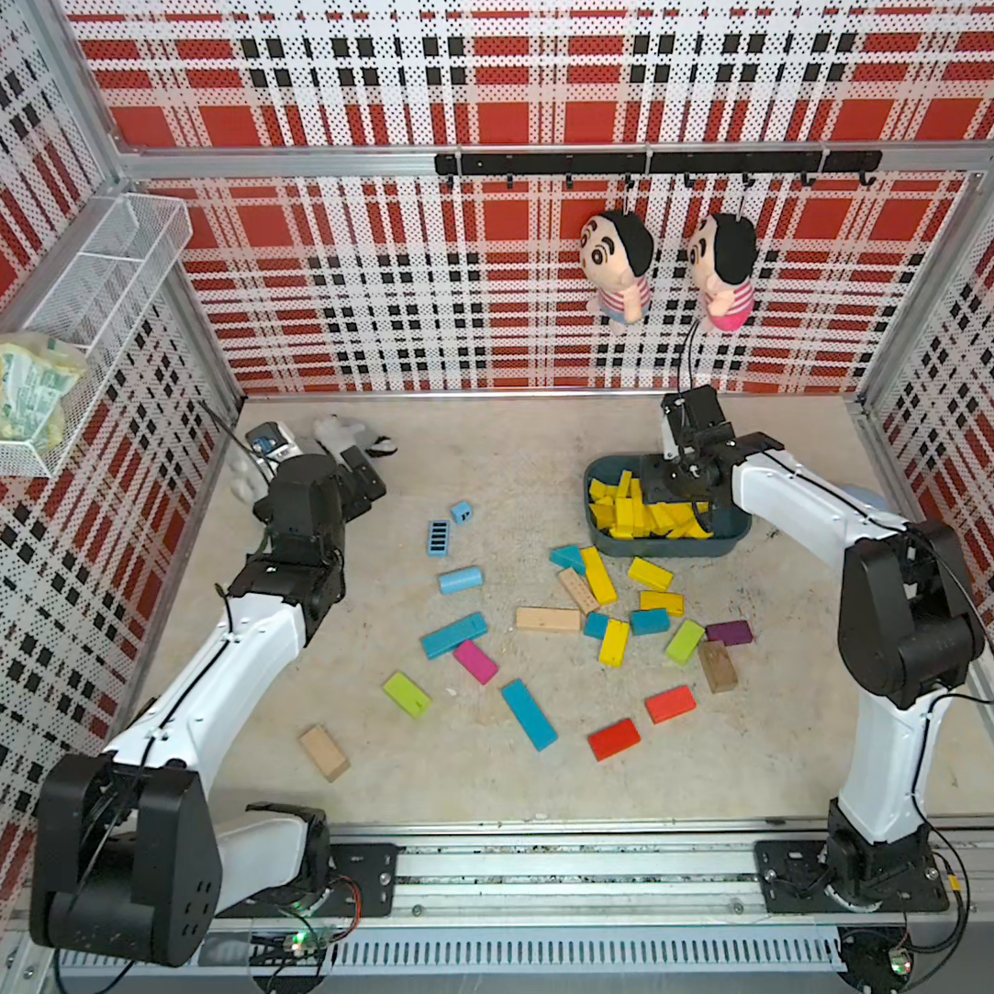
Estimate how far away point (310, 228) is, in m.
1.017
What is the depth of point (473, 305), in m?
1.141
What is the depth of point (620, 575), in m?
1.002
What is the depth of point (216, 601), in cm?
98.8
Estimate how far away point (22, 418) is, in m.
0.643
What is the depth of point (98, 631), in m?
0.894
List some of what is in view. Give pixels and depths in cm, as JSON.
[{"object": "black hook rail", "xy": [448, 166], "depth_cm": 89.7}, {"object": "blue-shirt hanging plush doll", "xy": [616, 248], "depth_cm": 92.4}, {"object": "yellow-green packet in basket", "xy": [18, 385], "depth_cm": 63.7}]
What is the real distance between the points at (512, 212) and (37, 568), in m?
0.769
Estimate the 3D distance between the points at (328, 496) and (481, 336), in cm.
61.8
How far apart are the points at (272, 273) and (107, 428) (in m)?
0.344
